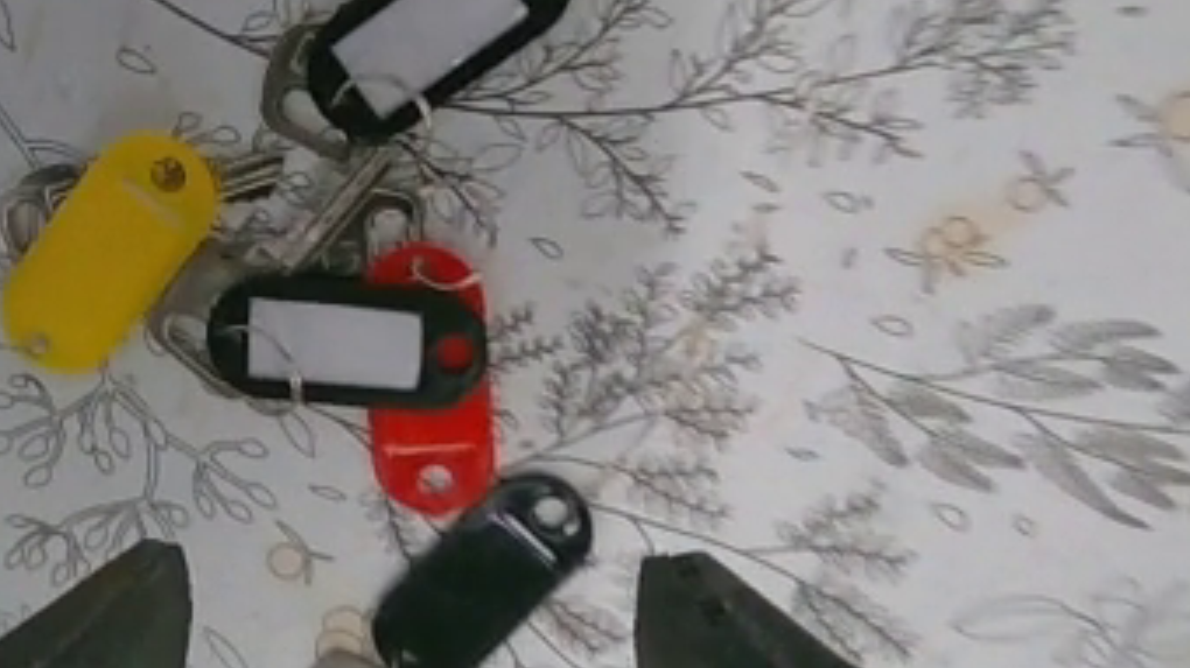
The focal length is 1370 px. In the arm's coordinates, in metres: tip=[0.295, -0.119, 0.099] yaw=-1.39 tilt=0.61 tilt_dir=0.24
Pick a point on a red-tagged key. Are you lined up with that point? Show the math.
Red-tagged key: at (432, 452)
Spot straight below the gripper: (436, 385)
Gap right in the picture ≈ 0.000 m
Gap up in the picture ≈ -0.013 m
Picture right, in the arm's axes = (cos(yaw), sin(yaw)) = (cos(-1.39), sin(-1.39)) = (0.180, -0.984)
Picture up, in the arm's axes = (-sin(yaw), cos(yaw)) = (0.984, 0.180)
Move = gap right × picture right + gap up × picture up = 0.000 × (0.180, -0.984) + (-0.013) × (0.984, 0.180) = (-0.013, -0.002) m
Target = tip + move = (0.295, -0.119) + (-0.013, -0.002) = (0.282, -0.121) m
Length of the move = √((-0.013)² + (-0.002)²) = 0.013 m
Lined up (within 0.02 m)? 0.013 < 0.02, so yes
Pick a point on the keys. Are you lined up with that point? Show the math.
Keys: at (327, 313)
Spot straight below the gripper: (436, 385)
Gap right in the picture ≈ -0.018 m
Gap up in the picture ≈ 0.012 m
Picture right, in the arm's axes = (cos(yaw), sin(yaw)) = (cos(-1.39), sin(-1.39)) = (0.180, -0.984)
Picture up, in the arm's axes = (-sin(yaw), cos(yaw)) = (0.984, 0.180)
Move = gap right × picture right + gap up × picture up = -0.018 × (0.180, -0.984) + 0.012 × (0.984, 0.180) = (0.009, 0.020) m
Target = tip + move = (0.295, -0.119) + (0.009, 0.020) = (0.304, -0.099) m
Length of the move = √(0.009² + 0.020²) = 0.022 m
Lined up (within 0.02 m)? 0.022 ≥ 0.02, so no
